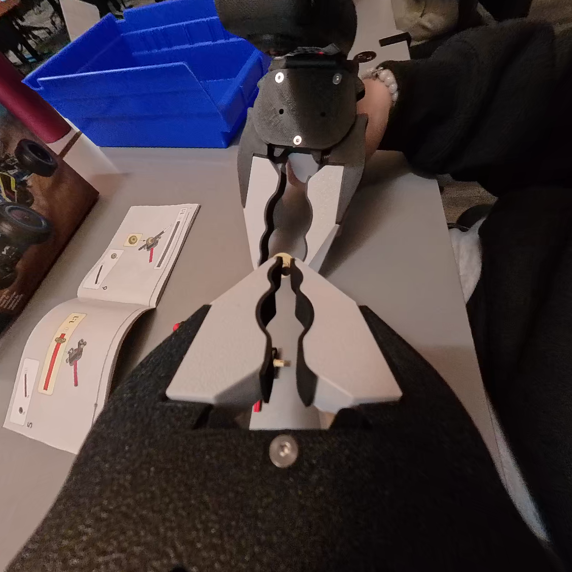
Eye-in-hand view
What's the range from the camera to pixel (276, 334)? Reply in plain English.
The distance between the lens and pixel (276, 334) is 0.205 m.
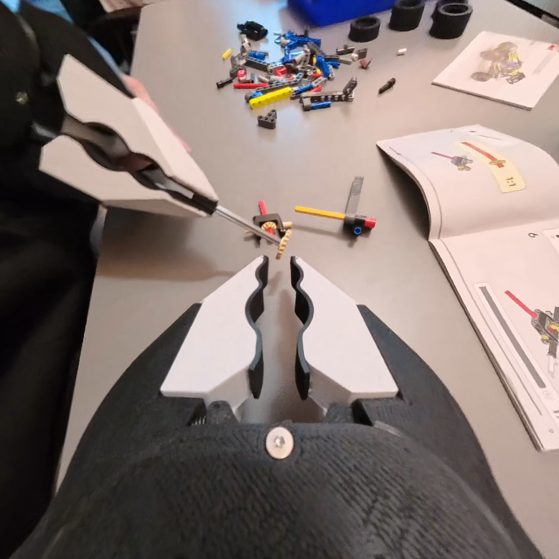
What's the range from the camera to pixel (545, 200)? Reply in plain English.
The distance between the lens and pixel (545, 200) is 0.177 m.
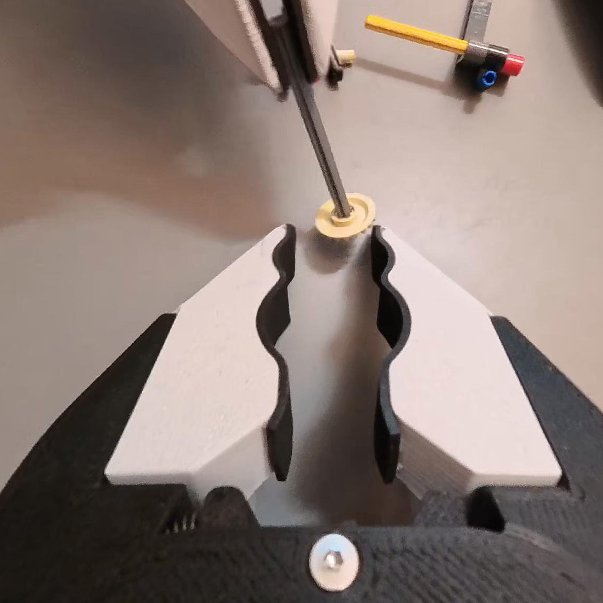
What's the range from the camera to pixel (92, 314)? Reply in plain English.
The distance between the lens and pixel (92, 314) is 0.152 m.
